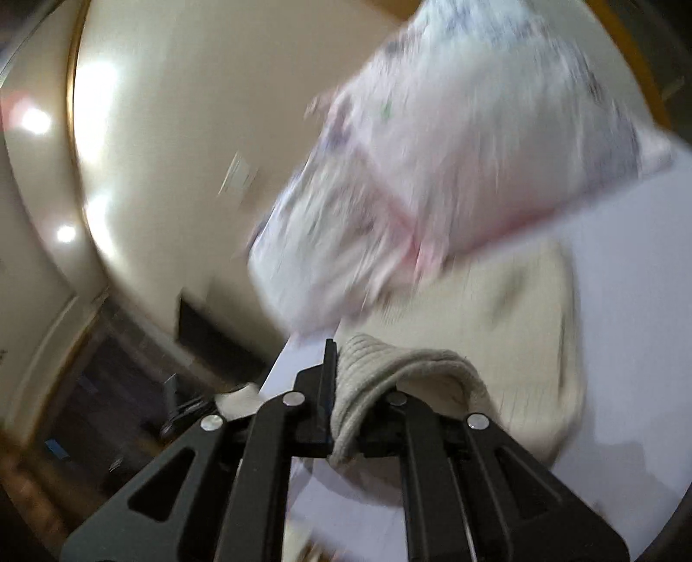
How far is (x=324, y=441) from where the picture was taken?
7.0cm

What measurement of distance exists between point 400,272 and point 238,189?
1.713 ft

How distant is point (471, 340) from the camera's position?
0.932 ft

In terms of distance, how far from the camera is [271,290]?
0.702 m

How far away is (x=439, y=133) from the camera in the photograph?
28.0 centimetres

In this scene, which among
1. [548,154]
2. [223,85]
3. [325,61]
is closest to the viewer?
[548,154]

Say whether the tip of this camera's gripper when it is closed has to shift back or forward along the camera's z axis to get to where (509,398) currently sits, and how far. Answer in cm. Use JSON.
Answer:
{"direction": "forward", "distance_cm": 6.5}

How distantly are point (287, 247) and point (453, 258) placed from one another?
361 millimetres

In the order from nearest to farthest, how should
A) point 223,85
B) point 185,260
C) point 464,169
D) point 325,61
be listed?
point 464,169 → point 325,61 → point 223,85 → point 185,260

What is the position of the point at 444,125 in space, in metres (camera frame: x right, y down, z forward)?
(0.121, -0.193, 0.269)

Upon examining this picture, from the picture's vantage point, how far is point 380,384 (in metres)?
0.085

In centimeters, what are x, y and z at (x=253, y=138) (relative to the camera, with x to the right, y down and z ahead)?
(-22.9, -36.0, 56.3)

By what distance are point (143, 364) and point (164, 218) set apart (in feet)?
9.235

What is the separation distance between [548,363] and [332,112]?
50.1 centimetres

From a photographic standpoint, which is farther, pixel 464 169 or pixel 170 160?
pixel 170 160

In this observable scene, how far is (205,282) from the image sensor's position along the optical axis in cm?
111.1

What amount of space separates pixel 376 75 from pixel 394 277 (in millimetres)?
353

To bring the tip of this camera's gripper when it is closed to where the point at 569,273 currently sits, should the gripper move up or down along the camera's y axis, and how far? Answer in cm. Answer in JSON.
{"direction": "up", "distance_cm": 4.7}

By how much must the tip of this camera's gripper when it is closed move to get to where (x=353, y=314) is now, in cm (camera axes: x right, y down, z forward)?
(1.6, 3.1, 46.2)

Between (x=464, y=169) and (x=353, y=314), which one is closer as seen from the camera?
(x=464, y=169)

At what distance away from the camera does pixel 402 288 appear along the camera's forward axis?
0.494 meters

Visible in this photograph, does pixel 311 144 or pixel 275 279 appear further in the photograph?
pixel 275 279

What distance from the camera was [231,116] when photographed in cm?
53.5

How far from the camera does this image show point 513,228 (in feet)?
1.030

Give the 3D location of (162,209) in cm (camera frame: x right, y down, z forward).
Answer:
(-76.6, -30.7, 89.2)

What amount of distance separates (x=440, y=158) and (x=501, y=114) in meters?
0.104

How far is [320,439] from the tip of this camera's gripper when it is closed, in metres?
0.060
